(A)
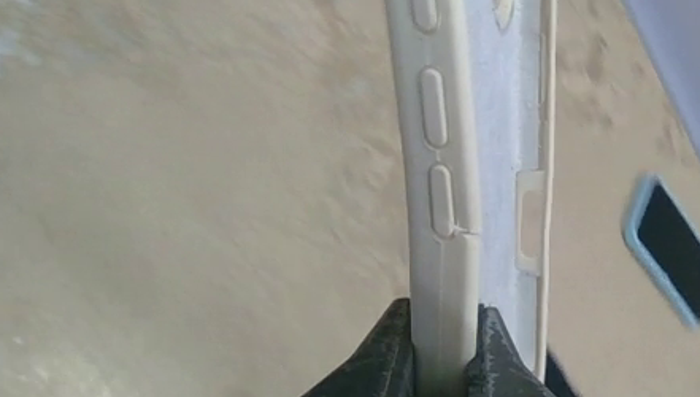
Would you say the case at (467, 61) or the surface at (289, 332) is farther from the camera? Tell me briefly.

The surface at (289, 332), I'd say.

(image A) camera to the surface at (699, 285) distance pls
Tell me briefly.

Its depth is about 0.604 meters.

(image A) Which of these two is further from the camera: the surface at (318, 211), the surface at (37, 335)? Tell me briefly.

The surface at (318, 211) sits farther back.

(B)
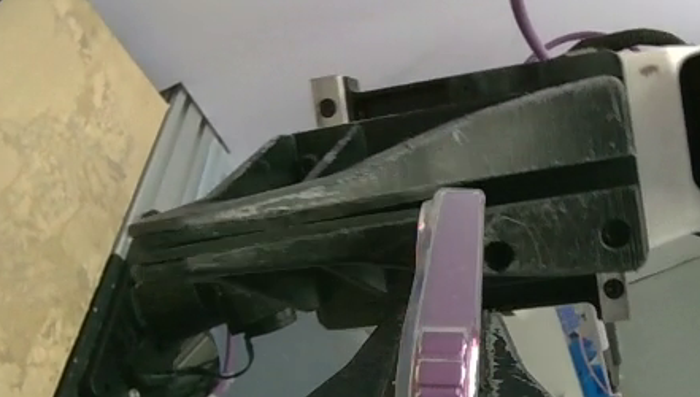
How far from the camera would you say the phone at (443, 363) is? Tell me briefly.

Approximately 0.092 meters.

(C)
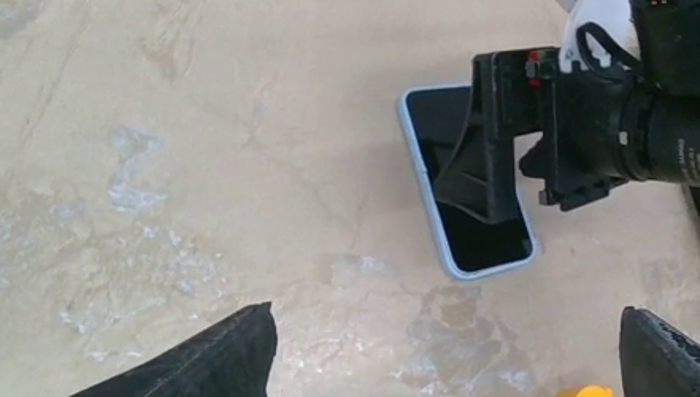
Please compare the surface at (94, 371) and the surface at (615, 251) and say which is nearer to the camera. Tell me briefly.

The surface at (94, 371) is closer to the camera.

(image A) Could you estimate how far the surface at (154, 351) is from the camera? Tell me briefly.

Maybe 0.333 meters.

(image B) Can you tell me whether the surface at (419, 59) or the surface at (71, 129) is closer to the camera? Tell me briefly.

That would be the surface at (71, 129).

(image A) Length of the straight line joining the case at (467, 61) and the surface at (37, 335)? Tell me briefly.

Somewhere around 0.264 meters.

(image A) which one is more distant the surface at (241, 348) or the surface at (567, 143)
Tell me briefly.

The surface at (567, 143) sits farther back.

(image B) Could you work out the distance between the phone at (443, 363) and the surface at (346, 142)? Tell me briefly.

Close to 0.111 meters.

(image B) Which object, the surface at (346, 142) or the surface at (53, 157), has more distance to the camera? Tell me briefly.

It's the surface at (53, 157).

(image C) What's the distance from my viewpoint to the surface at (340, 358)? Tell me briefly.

It's about 0.450 meters away.

